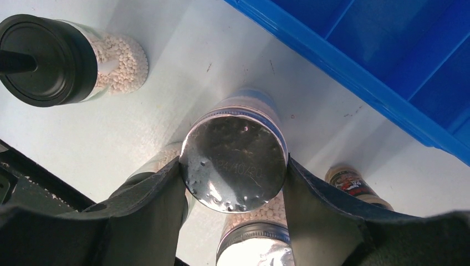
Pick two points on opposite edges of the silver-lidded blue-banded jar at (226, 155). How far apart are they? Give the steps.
Actual size ≈ 5.5 cm
Edge pixels: (181, 168), (284, 139)
Apparent size = sqrt((284 - 181)^2 + (168 - 139)^2) = 107 px
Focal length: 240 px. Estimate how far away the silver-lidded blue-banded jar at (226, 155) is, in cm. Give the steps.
Depth = focal length * actual size / apparent size = 240 * 5.5 / 107 = 12.3 cm
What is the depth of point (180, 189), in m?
0.117
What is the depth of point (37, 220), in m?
0.038
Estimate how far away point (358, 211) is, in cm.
6.5
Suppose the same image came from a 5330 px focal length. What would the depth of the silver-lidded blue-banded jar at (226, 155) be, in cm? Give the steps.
Depth = focal length * actual size / apparent size = 5330 * 5.5 / 107 = 274.0 cm
